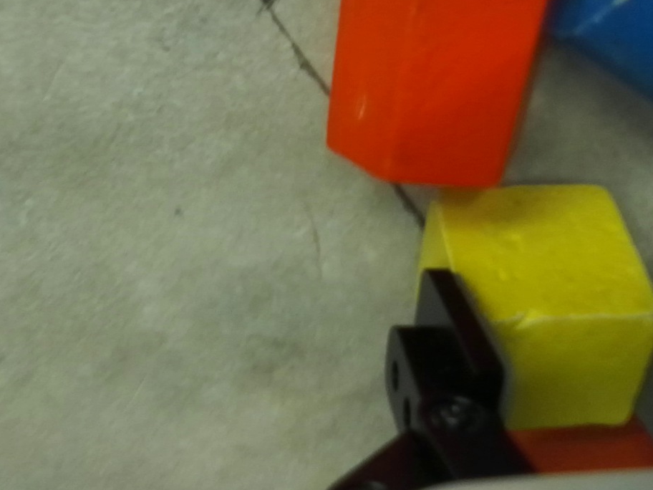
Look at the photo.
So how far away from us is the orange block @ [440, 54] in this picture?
The depth is 5.4 inches.
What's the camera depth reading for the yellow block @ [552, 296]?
Looks like 6.4 inches.
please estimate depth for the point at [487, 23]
I'd say 5.3 inches.
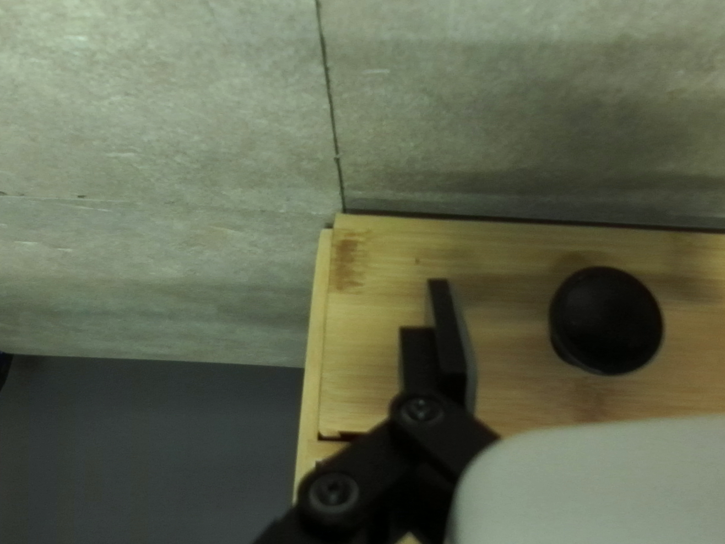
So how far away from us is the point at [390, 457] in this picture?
The depth is 4.0 inches.
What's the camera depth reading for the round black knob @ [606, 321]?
Looks like 6.8 inches.
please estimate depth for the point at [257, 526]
I'd say 19.3 inches.
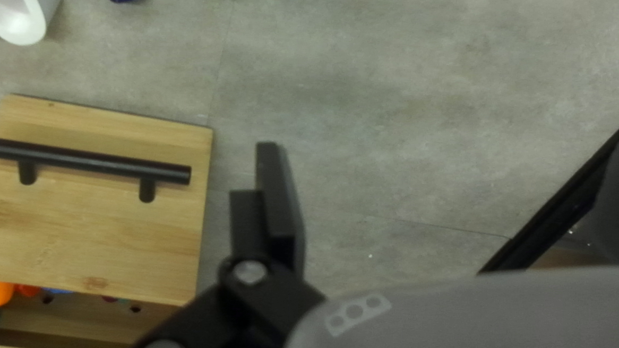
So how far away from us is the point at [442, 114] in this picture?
The depth is 16.4 inches.
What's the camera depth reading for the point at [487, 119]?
Looks like 16.5 inches.
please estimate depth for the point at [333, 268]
I'd say 23.3 inches.
